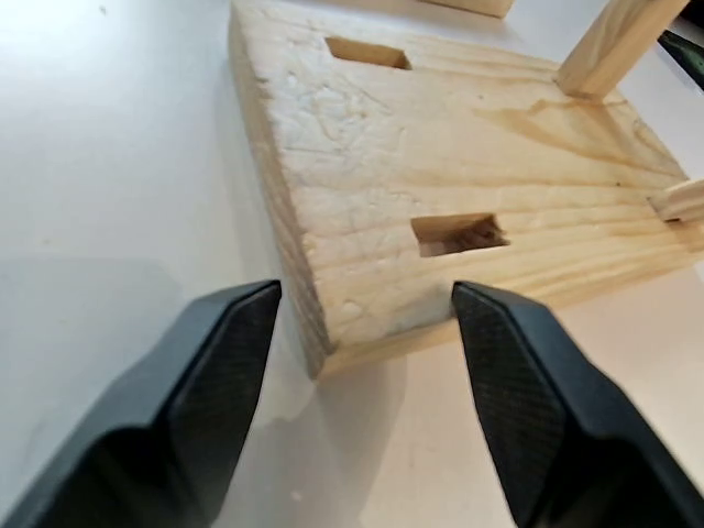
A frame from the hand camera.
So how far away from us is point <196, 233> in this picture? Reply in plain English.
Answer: The distance from the camera to point <196, 233> is 114 mm.
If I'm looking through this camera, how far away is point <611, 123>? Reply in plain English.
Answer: Point <611, 123> sits 202 mm from the camera.
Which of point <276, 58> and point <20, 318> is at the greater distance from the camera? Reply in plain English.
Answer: Given point <276, 58> and point <20, 318>, the farther one from the lens is point <276, 58>.
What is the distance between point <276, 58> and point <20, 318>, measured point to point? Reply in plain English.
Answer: Taking depth into account, point <276, 58> and point <20, 318> are 114 mm apart.
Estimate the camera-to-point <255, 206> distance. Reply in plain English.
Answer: From the lens, point <255, 206> is about 126 mm away.
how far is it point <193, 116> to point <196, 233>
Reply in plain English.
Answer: In the real scene, point <193, 116> and point <196, 233> are separated by 56 mm, point to point.
